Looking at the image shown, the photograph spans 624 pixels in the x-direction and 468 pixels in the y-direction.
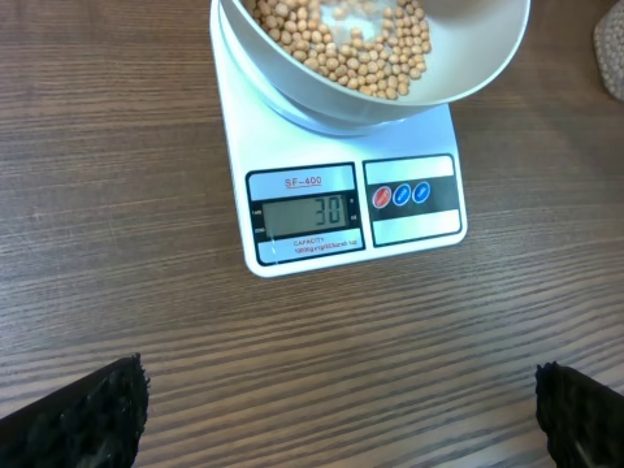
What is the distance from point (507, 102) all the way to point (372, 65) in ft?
0.475

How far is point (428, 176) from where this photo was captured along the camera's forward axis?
27.6cm

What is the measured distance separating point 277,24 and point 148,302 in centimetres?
17.0

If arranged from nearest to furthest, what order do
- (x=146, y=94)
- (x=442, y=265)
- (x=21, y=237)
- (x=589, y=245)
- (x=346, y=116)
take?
(x=346, y=116)
(x=21, y=237)
(x=146, y=94)
(x=442, y=265)
(x=589, y=245)

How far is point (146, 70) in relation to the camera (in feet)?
0.864

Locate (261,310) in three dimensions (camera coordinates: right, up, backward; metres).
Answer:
(-0.029, -0.046, -0.259)

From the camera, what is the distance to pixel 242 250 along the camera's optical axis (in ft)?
0.857

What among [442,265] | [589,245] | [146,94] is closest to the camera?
[146,94]

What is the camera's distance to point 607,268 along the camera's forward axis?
32.6 cm

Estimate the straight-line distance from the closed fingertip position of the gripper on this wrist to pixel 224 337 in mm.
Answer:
170

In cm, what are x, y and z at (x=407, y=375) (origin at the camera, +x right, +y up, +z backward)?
(6.4, -9.3, -27.4)

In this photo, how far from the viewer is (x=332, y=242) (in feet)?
0.847

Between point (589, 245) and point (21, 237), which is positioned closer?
point (21, 237)

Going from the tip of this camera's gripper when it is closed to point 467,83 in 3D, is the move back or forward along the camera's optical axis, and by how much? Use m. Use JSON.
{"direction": "forward", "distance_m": 0.110}

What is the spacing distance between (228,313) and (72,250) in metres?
0.090

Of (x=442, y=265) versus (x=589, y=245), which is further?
(x=589, y=245)

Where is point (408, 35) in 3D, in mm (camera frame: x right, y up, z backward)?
(61, 124, -259)

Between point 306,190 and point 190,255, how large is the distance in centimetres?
7.8

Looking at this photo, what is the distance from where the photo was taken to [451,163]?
0.281 m

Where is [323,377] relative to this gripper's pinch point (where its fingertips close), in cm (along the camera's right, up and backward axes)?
(-0.1, -5.5, -16.7)

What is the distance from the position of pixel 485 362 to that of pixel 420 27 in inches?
9.08

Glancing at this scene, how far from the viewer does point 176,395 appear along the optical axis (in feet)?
0.793

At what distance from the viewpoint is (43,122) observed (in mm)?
246

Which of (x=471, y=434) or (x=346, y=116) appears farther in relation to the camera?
(x=471, y=434)

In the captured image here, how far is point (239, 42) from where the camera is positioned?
229 mm

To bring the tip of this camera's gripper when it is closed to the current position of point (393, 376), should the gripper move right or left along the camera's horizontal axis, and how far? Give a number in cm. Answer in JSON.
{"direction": "right", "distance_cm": 4.5}

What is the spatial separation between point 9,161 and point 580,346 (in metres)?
0.398
